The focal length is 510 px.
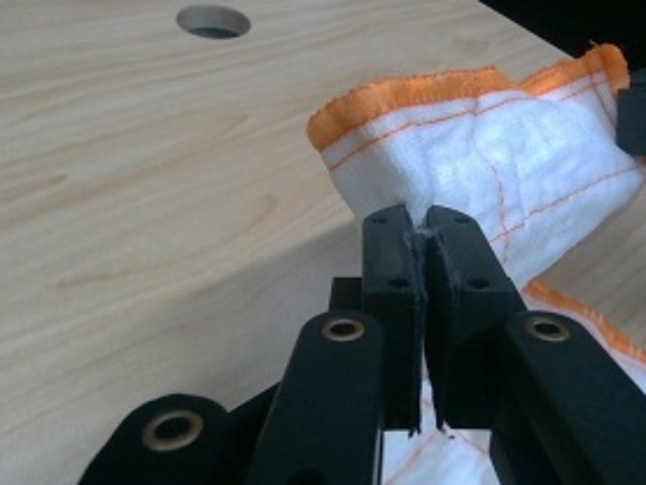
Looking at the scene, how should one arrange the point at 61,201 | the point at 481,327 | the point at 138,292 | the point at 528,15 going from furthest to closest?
1. the point at 528,15
2. the point at 61,201
3. the point at 138,292
4. the point at 481,327

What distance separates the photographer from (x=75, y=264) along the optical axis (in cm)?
21.2

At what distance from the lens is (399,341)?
0.074 meters

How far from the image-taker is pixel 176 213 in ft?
0.777

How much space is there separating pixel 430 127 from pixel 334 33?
0.962ft

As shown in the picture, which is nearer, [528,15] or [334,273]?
[334,273]

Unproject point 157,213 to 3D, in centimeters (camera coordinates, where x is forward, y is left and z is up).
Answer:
(23.5, 7.4, 1.3)

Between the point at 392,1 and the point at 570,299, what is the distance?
12.39 inches

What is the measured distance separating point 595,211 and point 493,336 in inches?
4.39

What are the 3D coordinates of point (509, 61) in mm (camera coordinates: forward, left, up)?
(387, -148, 144)

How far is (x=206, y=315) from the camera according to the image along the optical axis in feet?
0.668

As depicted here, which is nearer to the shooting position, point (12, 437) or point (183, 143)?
point (12, 437)

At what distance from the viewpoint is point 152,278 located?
0.212 metres

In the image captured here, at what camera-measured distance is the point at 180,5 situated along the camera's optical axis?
1.207 feet

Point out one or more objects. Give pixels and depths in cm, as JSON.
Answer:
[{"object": "cloth", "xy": [493, 173], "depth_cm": 12.5}]

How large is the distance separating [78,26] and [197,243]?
0.646 ft

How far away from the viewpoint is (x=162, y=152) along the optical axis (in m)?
0.262

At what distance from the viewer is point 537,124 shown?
142 millimetres
